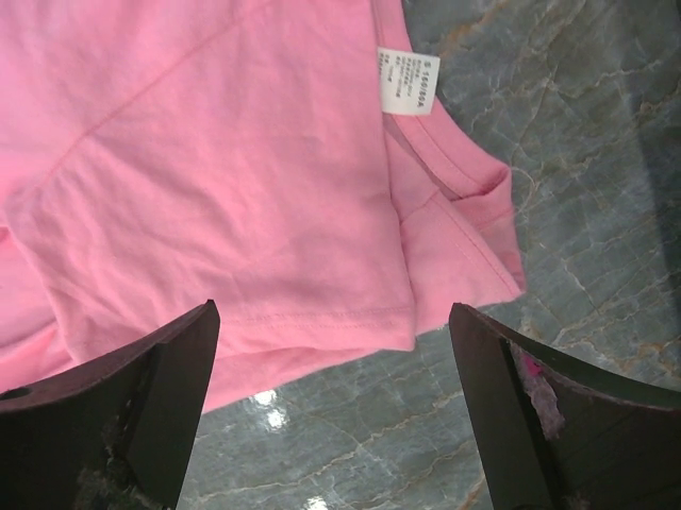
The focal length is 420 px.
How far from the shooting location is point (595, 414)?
6.6 cm

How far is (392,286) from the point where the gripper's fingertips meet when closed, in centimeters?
7.0

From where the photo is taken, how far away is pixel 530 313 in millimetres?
236

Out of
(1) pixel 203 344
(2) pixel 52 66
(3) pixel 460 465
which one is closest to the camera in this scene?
(1) pixel 203 344

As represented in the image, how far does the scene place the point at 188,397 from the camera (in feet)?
0.395

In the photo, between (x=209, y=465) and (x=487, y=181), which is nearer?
(x=487, y=181)

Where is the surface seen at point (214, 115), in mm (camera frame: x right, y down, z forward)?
(-62, -70, 207)

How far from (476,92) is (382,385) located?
17.0 cm

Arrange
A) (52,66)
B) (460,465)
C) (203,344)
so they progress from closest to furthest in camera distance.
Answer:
(203,344) < (52,66) < (460,465)

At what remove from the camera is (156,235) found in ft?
0.709

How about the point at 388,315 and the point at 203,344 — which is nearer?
the point at 203,344

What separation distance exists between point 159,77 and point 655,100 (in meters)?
0.254

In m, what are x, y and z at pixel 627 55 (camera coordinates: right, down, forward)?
(0.149, -0.103, 0.212)

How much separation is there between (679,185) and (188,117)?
262mm

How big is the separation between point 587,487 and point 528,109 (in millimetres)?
196

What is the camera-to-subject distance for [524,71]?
21.4 cm

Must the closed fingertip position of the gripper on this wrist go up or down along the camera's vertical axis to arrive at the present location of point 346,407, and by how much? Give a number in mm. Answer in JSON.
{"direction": "down", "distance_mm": 69}

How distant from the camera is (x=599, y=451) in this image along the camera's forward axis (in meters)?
0.066

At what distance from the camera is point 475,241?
0.662 feet

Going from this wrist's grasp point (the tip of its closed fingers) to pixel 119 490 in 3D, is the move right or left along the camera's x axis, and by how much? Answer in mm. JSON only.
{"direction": "left", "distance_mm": 42}

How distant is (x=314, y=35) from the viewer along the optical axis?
0.662 feet

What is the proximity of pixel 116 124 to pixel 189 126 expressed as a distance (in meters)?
0.035

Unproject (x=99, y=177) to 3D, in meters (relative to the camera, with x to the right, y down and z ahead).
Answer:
(-0.120, -0.039, 0.206)

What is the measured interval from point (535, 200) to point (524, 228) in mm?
17

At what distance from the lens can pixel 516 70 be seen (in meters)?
0.214

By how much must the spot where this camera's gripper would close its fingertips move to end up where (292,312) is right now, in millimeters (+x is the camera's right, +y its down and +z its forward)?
(-23, 10, 73)

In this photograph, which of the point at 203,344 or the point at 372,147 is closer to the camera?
the point at 203,344
